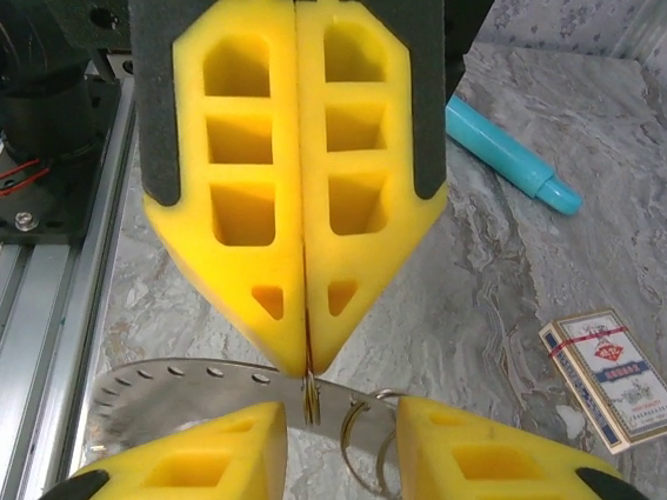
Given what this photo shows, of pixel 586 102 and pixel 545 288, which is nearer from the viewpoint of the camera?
pixel 545 288

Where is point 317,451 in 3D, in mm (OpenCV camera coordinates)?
(-9, 112, 256)

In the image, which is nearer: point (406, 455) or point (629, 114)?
point (406, 455)

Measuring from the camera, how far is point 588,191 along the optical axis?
18.14 inches

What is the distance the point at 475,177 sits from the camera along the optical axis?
0.442 metres

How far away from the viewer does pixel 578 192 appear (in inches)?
17.96

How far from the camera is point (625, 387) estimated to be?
0.296 metres

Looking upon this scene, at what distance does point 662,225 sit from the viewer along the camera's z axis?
0.446m

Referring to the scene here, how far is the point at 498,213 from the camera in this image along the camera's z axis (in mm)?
414

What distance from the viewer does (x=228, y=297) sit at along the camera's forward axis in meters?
0.074

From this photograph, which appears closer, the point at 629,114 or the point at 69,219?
the point at 69,219

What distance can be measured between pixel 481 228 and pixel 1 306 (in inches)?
13.98

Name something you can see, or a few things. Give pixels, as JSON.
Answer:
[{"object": "key", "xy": [309, 398]}, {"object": "keyring", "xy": [366, 434]}]

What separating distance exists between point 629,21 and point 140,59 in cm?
86.9

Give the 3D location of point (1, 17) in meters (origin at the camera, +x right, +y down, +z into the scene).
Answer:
(-0.182, -0.128, 0.250)

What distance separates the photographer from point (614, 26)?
0.708m

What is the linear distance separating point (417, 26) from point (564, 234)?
38.6 centimetres

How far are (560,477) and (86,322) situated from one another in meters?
0.288
